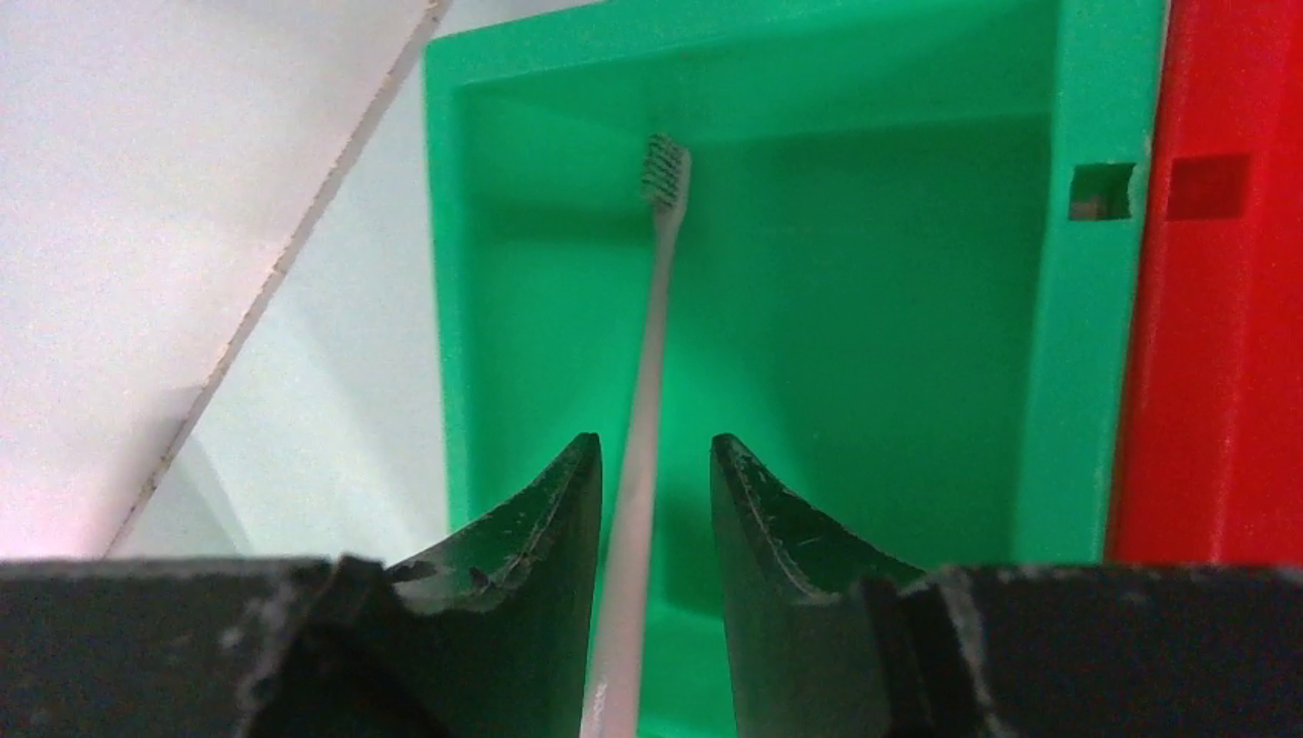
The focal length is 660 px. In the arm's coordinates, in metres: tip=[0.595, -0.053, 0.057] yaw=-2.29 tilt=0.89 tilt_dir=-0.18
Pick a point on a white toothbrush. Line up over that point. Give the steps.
White toothbrush: at (667, 196)
Going straight down, the gripper lands at: (743, 411)
Gap right in the picture ≈ -0.020 m
Gap up in the picture ≈ 0.059 m
Picture right, in the arm's axes = (cos(yaw), sin(yaw)) = (cos(-2.29), sin(-2.29)) = (-0.659, -0.752)
Picture up, in the arm's axes = (-sin(yaw), cos(yaw)) = (0.752, -0.659)
Move = gap right × picture right + gap up × picture up = -0.020 × (-0.659, -0.752) + 0.059 × (0.752, -0.659) = (0.058, -0.024) m
New position = tip + move = (0.595, -0.053) + (0.058, -0.024) = (0.653, -0.077) m
Length of the move = √(0.058² + (-0.024)²) = 0.063 m
Lined up to begin with (within 0.02 m)? 0.063 ≥ 0.02, so no
